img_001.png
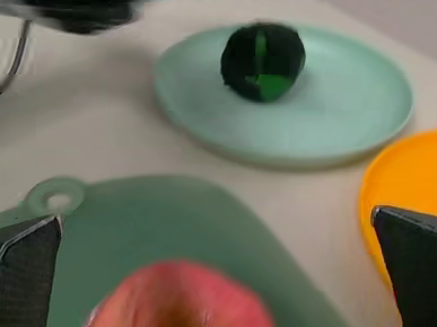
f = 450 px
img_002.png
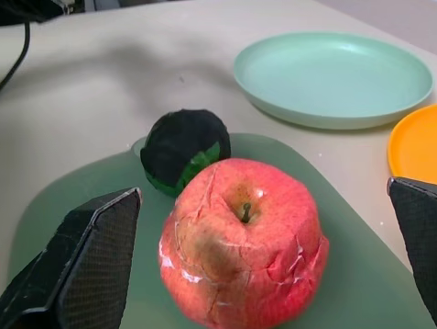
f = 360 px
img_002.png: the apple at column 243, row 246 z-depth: 14 centimetres
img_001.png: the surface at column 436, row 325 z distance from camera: 8 centimetres
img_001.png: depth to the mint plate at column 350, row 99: 36 centimetres
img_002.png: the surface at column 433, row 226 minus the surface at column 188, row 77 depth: -33 centimetres
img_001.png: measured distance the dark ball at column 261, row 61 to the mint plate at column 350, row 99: 8 centimetres
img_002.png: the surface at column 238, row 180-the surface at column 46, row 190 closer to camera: the surface at column 238, row 180
